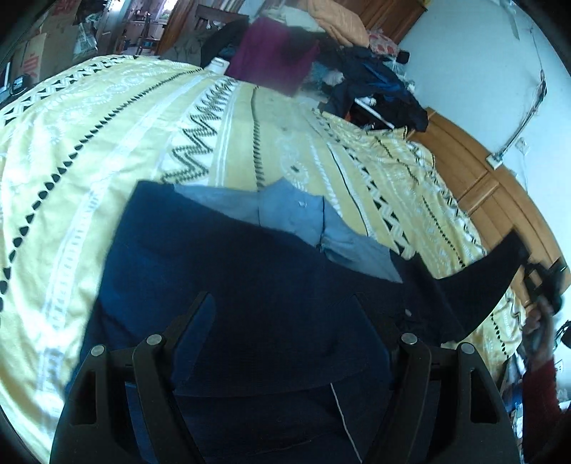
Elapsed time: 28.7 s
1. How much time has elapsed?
28.7 seconds
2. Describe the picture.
A gripper's black fingers point at a dark navy garment spread on a patterned bed, while a hand at the right holds up one end of it and more clothes are piled behind.
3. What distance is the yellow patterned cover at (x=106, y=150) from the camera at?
The yellow patterned cover at (x=106, y=150) sits about 241 mm away.
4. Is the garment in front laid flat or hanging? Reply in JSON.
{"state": "laid flat"}
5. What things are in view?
In view are a dark garment, a patterned bed cover, a pile of clothes, a wooden headboard, two black gripper fingers and part of a person's hand.
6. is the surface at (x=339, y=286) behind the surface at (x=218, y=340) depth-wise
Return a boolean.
True
